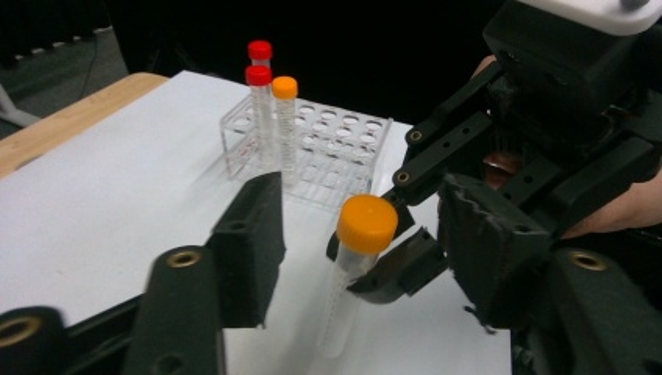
Query: From where this photo was taken, how far away is the spot at pixel <500, 141>? Tell me briefly.
Result: Maybe 15.6 centimeters.
Query: Give the 3D distance separating the spot at pixel <147, 307> and the spot at pixel <597, 110>. Answer in a sentence.
Result: I get 14.0 centimeters.
Query: depth of the spot at pixel <586, 117>
Answer in a sentence.
Result: It's roughly 12.2 centimeters from the lens.
Query: What's the range from the camera to the spot at pixel <597, 110>? Answer in a sentence.
Result: It's about 11.3 centimeters away.
Query: Work out how far the spot at pixel <570, 52> is from the camera's viewpoint. Answer in a sentence.
Result: I'd say 10.1 centimeters.
